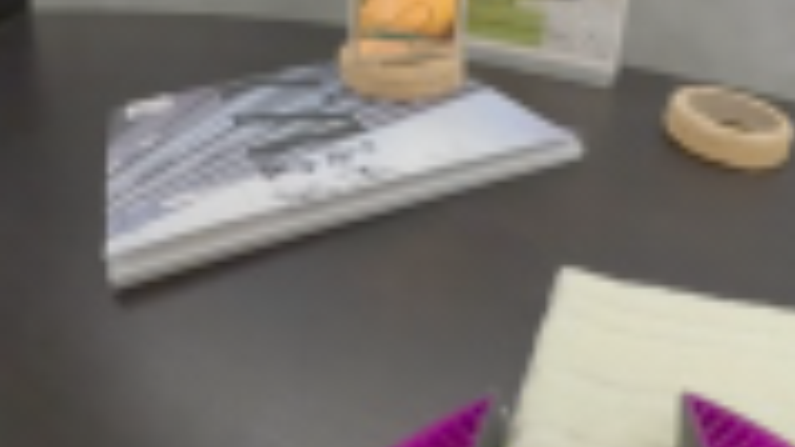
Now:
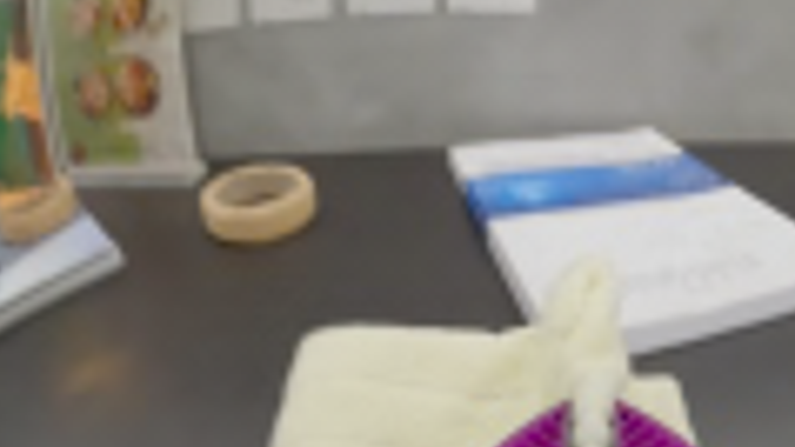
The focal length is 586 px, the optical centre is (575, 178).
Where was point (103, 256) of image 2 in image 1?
[558, 143]
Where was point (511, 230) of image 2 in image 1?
out of view
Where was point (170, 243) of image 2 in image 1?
[627, 146]
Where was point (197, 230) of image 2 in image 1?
[657, 137]
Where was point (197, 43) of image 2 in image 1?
out of view
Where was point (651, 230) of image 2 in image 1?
out of view
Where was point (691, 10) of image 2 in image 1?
out of view
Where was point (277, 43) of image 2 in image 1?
out of view
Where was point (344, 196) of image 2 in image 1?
out of view
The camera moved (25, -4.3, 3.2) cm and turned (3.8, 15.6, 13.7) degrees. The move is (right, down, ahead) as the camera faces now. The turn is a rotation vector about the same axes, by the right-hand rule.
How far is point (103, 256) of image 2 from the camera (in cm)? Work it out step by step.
Match in image 1: (558, 143)
Lens distortion: too large to triangulate
Depth by eye ≈ 33.8 cm
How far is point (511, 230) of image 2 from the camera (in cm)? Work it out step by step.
Match in image 1: out of view, so can't triangulate
Depth by eye ≈ 40.4 cm
